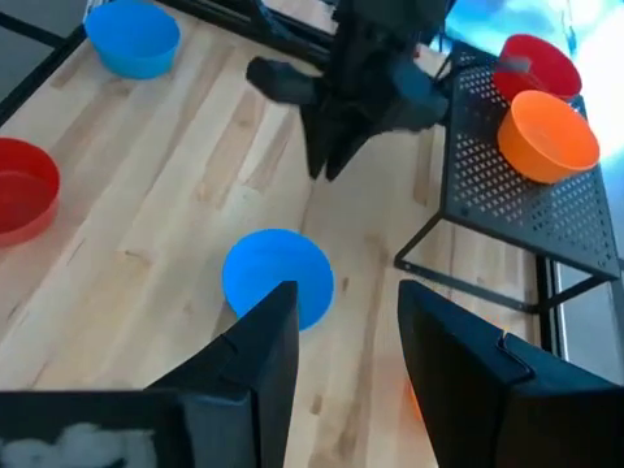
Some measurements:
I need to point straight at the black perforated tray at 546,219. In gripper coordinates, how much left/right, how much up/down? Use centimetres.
It's 24.9 cm right and 9.9 cm down in the gripper's frame.
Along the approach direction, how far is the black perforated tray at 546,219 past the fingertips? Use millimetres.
The black perforated tray at 546,219: 357 mm.
